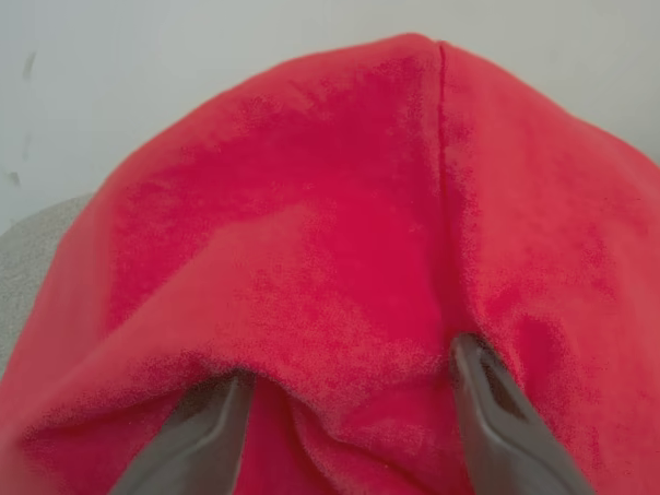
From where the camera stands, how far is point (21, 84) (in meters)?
0.41

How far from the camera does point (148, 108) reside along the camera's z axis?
43.9 centimetres

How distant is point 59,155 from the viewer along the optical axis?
450mm

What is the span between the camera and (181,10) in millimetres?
399

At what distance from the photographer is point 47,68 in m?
0.41

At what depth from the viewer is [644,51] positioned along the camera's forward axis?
474 mm

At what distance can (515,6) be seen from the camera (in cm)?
43.4

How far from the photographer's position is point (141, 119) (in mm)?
444

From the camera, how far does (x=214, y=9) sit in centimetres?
40.3
